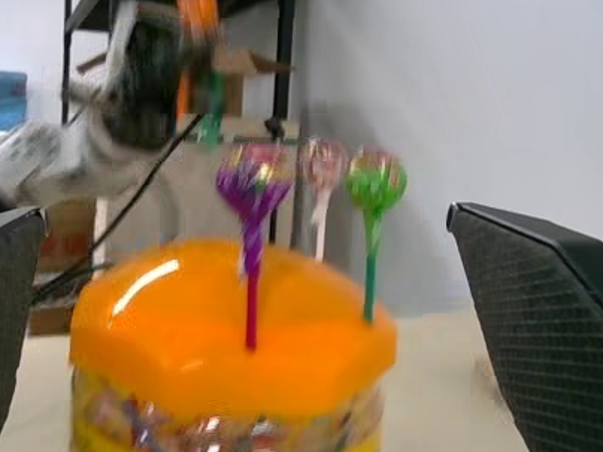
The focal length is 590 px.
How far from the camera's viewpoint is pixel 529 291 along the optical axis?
84 millimetres

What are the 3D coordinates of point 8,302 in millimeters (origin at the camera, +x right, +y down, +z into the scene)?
(-42, 11, 81)

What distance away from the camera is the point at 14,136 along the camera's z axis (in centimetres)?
42.4

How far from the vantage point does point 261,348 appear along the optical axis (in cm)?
21.9

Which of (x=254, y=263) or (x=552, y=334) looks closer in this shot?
(x=552, y=334)

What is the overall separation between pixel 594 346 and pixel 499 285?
0.02m

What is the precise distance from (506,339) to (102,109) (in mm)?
356

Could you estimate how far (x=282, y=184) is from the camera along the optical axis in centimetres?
20.3

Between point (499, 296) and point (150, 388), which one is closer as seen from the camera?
point (499, 296)

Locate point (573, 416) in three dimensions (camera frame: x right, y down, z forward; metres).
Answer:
(0.032, 0.022, 0.075)

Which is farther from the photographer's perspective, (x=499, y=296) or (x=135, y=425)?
(x=135, y=425)

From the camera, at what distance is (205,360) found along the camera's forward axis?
0.697 feet

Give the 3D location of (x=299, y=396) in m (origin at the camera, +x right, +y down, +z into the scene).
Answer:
(-0.002, 0.061, 0.220)

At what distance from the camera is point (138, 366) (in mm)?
216

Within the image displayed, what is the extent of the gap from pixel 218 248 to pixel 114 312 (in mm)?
69

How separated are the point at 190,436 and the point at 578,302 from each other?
0.567 feet

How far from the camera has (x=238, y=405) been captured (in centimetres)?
21.4

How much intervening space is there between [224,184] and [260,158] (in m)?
0.01

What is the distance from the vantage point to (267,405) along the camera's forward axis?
217 millimetres

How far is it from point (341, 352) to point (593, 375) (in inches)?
6.49

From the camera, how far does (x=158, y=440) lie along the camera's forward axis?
217 mm
